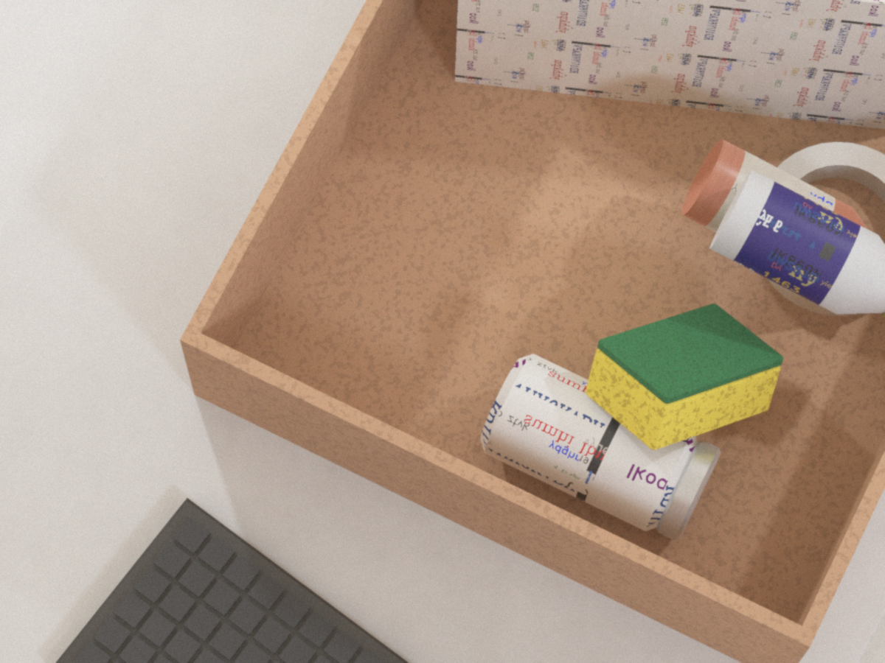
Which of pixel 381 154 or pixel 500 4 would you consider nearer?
pixel 500 4

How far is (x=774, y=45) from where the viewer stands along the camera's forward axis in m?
1.758

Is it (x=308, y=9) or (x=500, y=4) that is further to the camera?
(x=308, y=9)

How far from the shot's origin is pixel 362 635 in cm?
176.0

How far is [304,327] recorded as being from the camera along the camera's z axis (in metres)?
1.826

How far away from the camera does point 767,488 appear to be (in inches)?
70.86

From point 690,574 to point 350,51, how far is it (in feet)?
1.220

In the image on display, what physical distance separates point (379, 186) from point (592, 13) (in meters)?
0.195

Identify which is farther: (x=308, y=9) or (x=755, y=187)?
(x=308, y=9)

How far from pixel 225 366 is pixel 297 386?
4.6cm

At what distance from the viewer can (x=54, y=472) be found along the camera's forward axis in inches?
70.90

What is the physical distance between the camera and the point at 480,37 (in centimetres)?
179.8

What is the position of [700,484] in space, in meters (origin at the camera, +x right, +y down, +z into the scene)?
(0.152, 0.090, 1.734)

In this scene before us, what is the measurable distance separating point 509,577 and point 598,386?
13.6 centimetres

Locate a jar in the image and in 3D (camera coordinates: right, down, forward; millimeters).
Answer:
[593,450], at (89, 70, 1739)

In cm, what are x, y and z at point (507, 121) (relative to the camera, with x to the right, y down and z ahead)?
(4.1, -13.3, 186.6)

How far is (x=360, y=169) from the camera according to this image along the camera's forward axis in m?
1.856

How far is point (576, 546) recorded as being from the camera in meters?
1.700
